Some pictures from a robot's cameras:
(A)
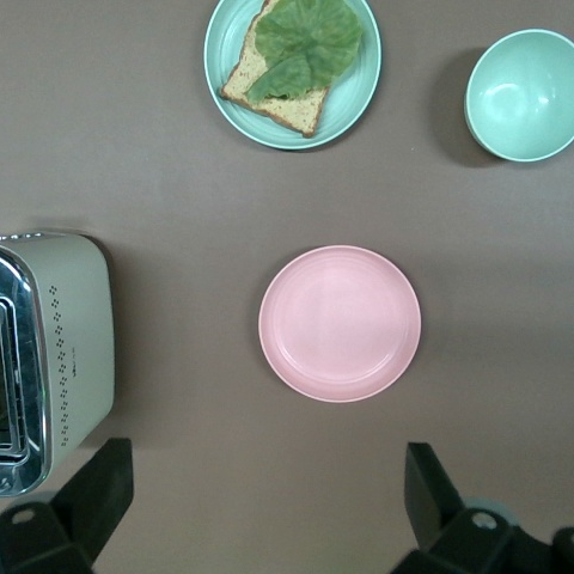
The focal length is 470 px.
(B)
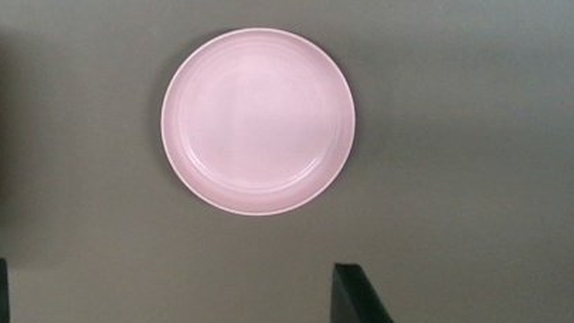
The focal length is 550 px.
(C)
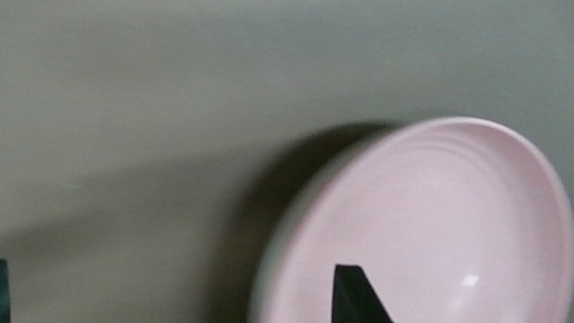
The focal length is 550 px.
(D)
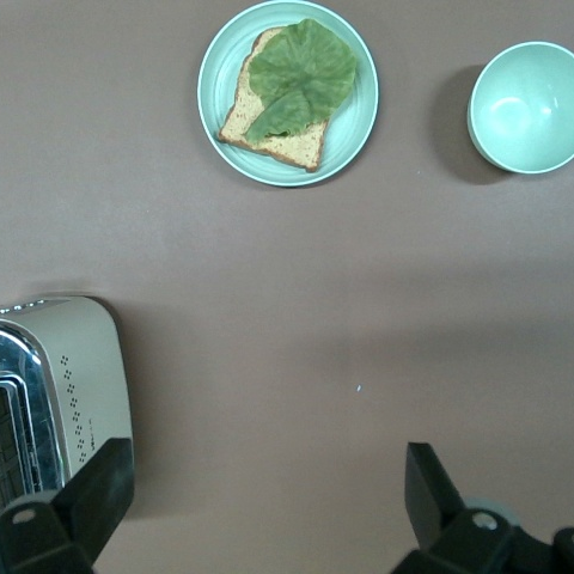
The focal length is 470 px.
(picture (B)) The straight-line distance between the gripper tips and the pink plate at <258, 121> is 428 millimetres.
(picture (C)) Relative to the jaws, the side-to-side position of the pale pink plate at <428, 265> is 135 millimetres right.
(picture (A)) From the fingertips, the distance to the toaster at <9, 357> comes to 368 millimetres.
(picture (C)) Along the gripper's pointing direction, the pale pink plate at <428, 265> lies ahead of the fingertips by 138 millimetres.
